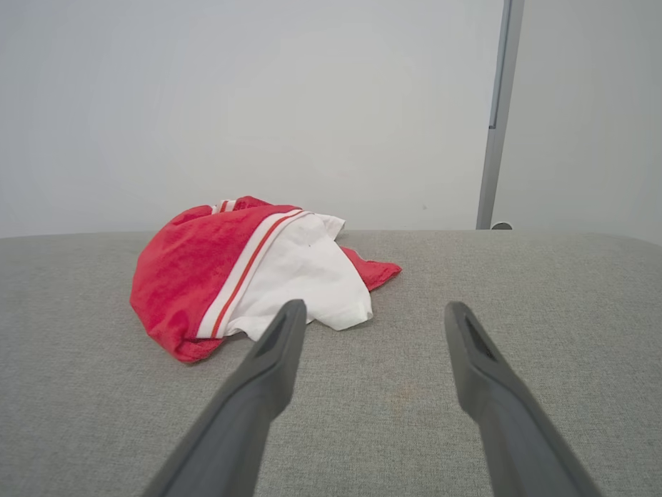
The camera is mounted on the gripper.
> Which of these is closer to the viewer: the spot at pixel (x=323, y=424) or the spot at pixel (x=193, y=296)? Answer in a sentence.
It's the spot at pixel (x=323, y=424).
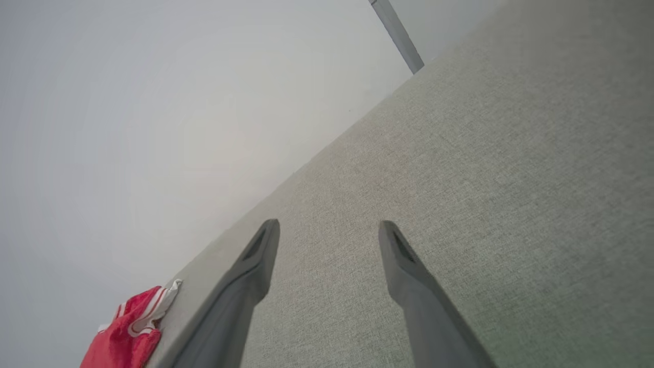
> Which of these is closer to the viewer: the spot at pixel (x=143, y=142) or the spot at pixel (x=451, y=254)? Answer in a sentence.
It's the spot at pixel (x=451, y=254).
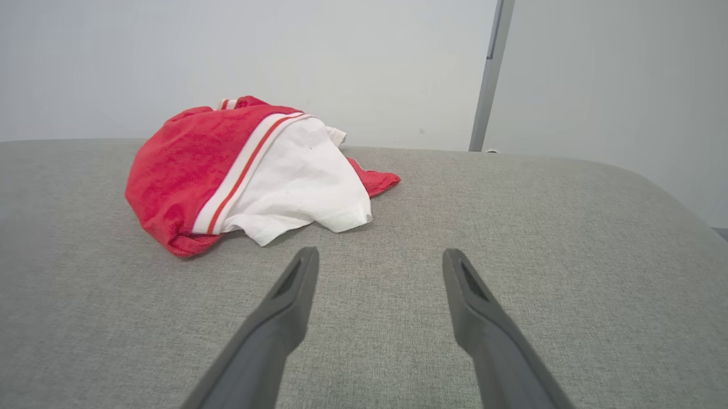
> Which of these is closer to the viewer: the spot at pixel (x=725, y=357) or the spot at pixel (x=506, y=67)? Answer in a sentence.
It's the spot at pixel (x=725, y=357).
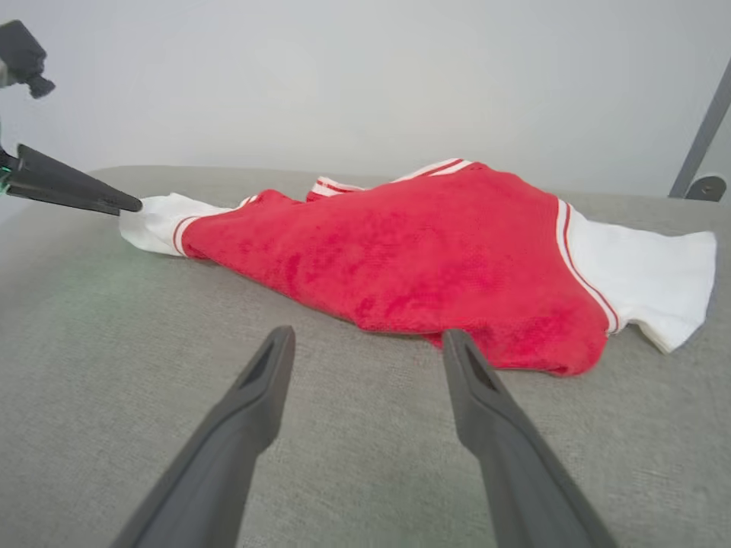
> Which of these is closer to the viewer: the spot at pixel (x=113, y=158) or the spot at pixel (x=396, y=285)? Answer in a sentence.
It's the spot at pixel (x=396, y=285).
